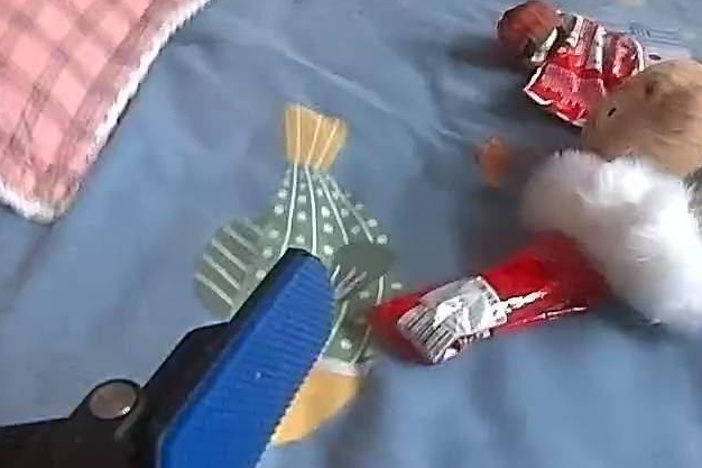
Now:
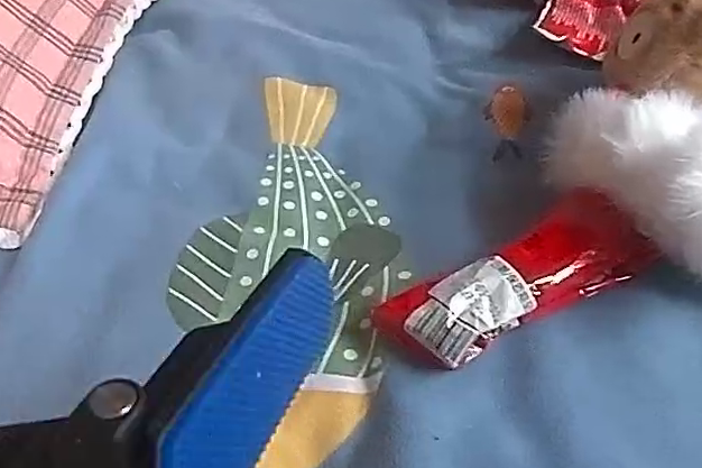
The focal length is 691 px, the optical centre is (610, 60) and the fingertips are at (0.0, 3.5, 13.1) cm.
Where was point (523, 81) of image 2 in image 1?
[510, 136]
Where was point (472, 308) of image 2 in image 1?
[455, 315]
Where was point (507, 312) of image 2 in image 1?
[482, 322]
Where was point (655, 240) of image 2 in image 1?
[608, 279]
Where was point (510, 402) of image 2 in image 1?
[477, 394]
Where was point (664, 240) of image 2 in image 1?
[615, 280]
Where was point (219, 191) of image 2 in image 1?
[240, 196]
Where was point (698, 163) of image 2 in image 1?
[650, 219]
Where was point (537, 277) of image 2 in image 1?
[509, 297]
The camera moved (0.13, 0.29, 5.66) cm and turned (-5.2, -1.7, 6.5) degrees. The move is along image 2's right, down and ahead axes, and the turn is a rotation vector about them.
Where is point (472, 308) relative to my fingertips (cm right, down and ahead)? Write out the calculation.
Match in image 1: (455, 315)
Lens distortion: too large to triangulate
Estimated depth ≈ 21.7 cm
Right of the camera ≈ -4.6 cm
Down from the camera ≈ 8.3 cm
From the fingertips = (right, down, depth) - fingertips = (-4.6, 8.3, 21.7) - (0.0, 3.5, 13.1) = (-4.6, 4.8, 8.6) cm
Between the fingers? no
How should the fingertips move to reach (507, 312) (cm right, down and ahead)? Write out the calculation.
Match in image 1: (482, 322)
Lens distortion: too large to triangulate
Estimated depth ≈ 22.2 cm
Right of the camera ≈ -3.5 cm
Down from the camera ≈ 8.6 cm
From the fingertips = (right, down, depth) - fingertips = (-3.5, 8.6, 22.2) - (0.0, 3.5, 13.1) = (-3.5, 5.1, 9.1) cm
Between the fingers? no
